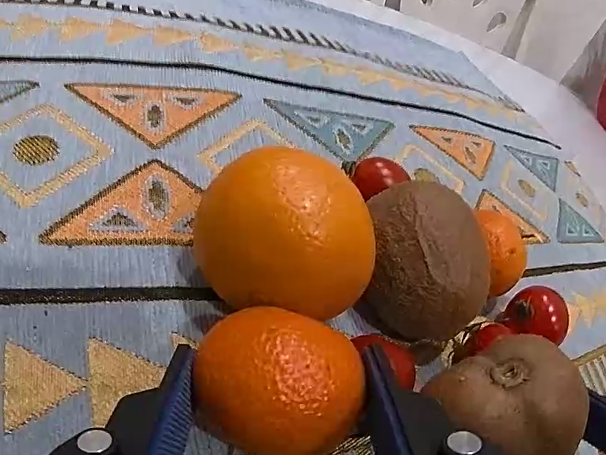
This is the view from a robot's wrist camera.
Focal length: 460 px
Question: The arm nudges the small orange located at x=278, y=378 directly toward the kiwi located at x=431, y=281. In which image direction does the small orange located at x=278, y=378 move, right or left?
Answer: right

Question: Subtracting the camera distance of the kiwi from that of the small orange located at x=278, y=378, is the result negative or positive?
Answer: negative

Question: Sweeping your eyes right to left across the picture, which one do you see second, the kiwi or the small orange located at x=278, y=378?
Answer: the small orange

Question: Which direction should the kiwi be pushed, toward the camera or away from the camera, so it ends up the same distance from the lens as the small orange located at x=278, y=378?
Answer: toward the camera

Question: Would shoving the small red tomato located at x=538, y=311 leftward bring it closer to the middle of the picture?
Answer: yes

